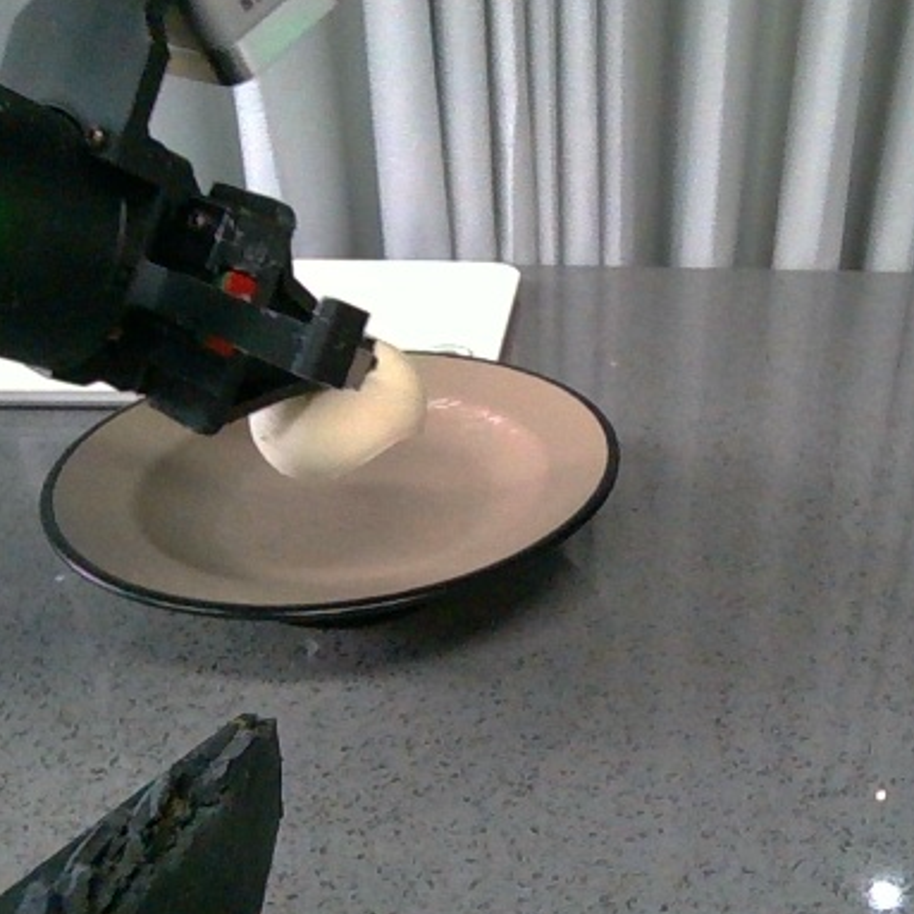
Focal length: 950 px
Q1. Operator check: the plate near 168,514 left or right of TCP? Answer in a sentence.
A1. For alignment with the plate near 168,514, the direction of travel is left.

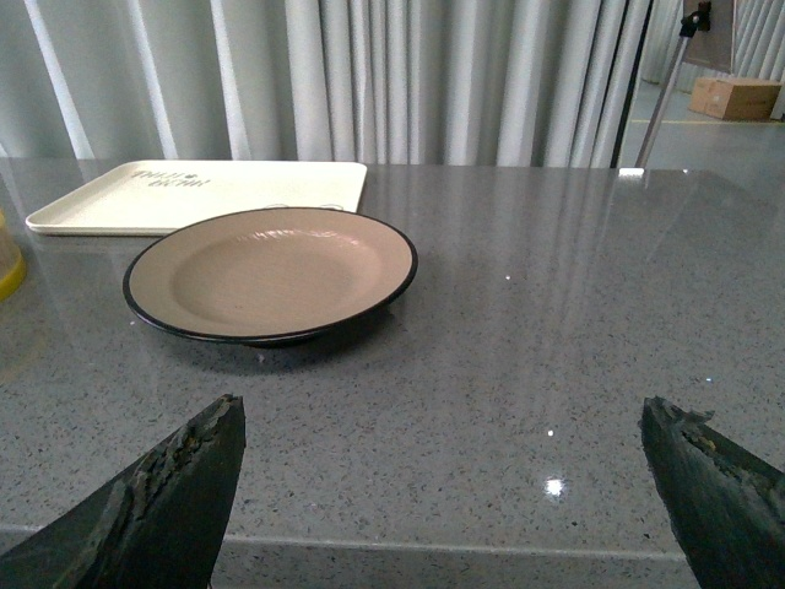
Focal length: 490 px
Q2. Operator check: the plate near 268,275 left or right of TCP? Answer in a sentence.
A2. For alignment with the plate near 268,275, the direction of travel is left.

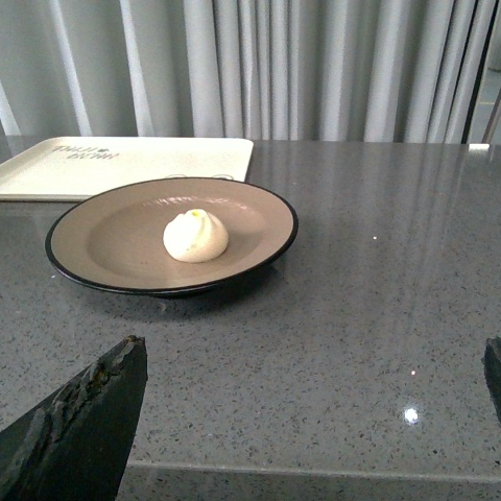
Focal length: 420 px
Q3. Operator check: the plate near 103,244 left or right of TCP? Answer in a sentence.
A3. For alignment with the plate near 103,244, the direction of travel is left.

